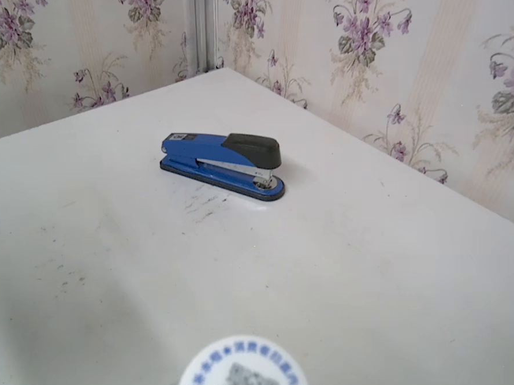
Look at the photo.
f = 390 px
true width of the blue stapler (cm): 6
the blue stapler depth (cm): 44
